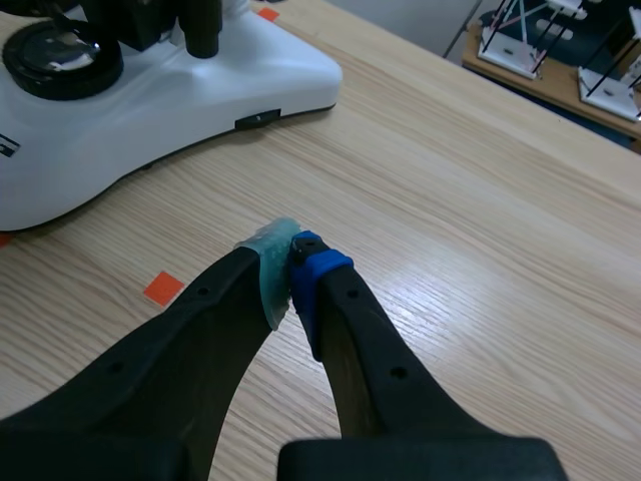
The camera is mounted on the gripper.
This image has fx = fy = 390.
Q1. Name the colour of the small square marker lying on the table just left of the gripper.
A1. Orange-red

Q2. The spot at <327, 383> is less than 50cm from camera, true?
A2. yes

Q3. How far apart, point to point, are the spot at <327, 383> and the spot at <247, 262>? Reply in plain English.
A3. The spot at <247, 262> lies at a distance from the spot at <327, 383> of about 17.7cm.

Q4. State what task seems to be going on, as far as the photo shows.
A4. Possibly working with a microscope

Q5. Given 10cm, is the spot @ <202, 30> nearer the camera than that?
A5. no

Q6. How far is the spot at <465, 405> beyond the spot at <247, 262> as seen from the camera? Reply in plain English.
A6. The spot at <465, 405> is farther from the camera than the spot at <247, 262> by 16.2cm.

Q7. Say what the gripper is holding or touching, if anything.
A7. The gripper doesn't appear to be holding anything; its fingers look closed, with teal and blue coverings at the tips.

